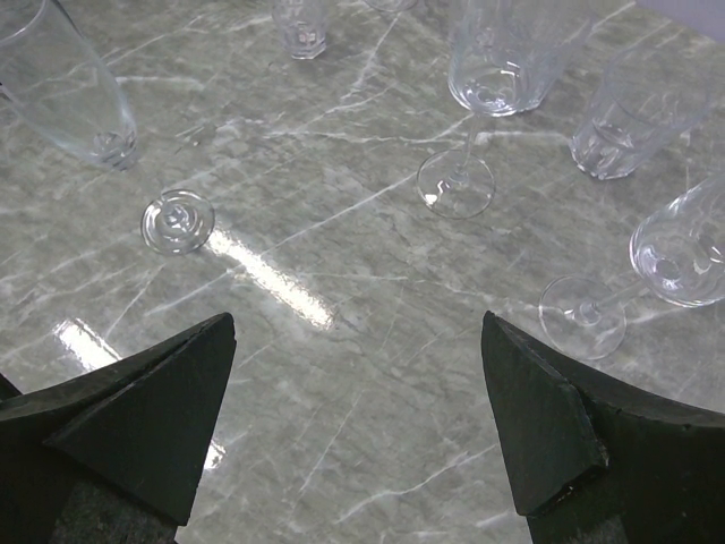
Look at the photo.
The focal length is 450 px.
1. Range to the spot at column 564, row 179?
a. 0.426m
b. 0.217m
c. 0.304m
a
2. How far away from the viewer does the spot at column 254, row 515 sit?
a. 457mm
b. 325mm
b
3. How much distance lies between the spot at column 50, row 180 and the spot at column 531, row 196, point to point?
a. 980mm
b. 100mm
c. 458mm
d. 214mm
c
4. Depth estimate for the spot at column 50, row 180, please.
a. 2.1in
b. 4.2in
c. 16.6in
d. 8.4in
c
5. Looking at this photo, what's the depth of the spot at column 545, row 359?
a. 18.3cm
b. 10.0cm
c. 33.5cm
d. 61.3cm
b
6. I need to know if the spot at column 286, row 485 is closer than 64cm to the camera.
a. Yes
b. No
a
